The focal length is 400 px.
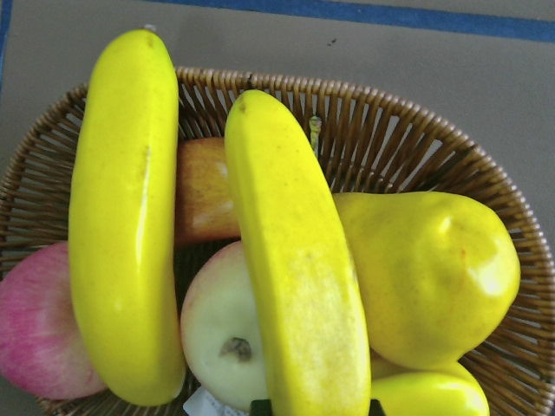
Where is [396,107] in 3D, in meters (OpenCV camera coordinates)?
(0.052, -0.044, 0.178)

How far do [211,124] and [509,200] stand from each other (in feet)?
0.505

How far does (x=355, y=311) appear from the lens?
0.420ft

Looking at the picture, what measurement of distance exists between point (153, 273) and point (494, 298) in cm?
12.9

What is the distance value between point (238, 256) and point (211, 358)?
0.045 metres

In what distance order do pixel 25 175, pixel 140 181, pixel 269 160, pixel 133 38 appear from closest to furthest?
pixel 269 160, pixel 140 181, pixel 133 38, pixel 25 175

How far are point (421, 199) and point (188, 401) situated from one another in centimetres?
18.0

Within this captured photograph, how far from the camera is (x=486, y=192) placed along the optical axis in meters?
0.174

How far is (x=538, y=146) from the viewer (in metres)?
0.203

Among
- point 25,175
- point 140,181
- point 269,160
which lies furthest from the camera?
point 25,175

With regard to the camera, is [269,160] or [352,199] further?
[352,199]

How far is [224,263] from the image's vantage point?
0.601 feet

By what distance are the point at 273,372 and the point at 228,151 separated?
0.078 metres

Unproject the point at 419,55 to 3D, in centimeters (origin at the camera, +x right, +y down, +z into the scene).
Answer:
(7.6, -8.1, 21.6)

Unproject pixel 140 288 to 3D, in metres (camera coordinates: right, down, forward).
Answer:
(-0.054, 0.032, 0.159)

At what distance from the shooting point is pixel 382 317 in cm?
15.3

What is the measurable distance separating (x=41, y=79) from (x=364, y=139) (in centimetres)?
23.4

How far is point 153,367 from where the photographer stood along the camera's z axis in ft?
0.559

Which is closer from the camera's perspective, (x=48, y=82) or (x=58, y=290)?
(x=58, y=290)

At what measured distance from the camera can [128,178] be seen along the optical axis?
0.511 ft

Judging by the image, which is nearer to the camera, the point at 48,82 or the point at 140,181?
the point at 140,181

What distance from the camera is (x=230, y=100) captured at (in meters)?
0.208

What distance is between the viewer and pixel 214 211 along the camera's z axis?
7.51 inches
